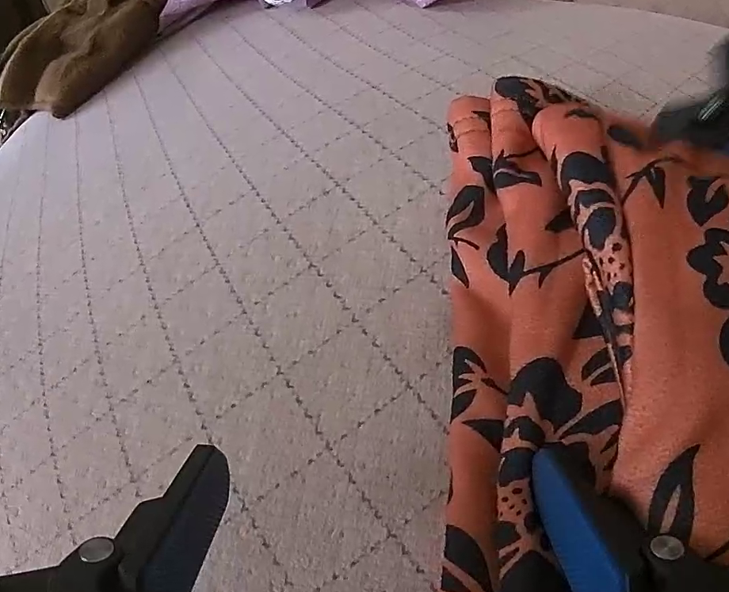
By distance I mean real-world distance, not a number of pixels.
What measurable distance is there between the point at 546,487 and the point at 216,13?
0.51 meters

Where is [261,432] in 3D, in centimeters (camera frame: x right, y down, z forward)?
(-3.3, 4.3, 15.0)

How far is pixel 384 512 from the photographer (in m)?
0.13

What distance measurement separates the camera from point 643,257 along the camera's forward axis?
0.11m

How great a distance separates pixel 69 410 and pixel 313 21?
1.159 feet

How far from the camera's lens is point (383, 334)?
0.17 m

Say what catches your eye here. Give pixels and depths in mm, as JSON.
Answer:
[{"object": "bed", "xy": [188, 221], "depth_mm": 230}]

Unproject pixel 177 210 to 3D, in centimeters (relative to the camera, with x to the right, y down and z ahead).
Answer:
(-9.7, -4.5, 23.8)

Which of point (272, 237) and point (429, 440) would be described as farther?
point (272, 237)

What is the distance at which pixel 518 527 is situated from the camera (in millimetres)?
91

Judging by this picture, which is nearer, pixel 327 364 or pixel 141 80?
pixel 327 364

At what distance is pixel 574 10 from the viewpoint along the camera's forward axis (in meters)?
0.36

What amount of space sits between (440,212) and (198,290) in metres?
0.11

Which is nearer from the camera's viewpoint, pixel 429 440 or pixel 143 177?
pixel 429 440

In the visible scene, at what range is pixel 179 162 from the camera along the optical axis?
27.2cm

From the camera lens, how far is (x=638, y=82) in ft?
0.85

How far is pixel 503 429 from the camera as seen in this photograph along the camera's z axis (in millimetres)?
111
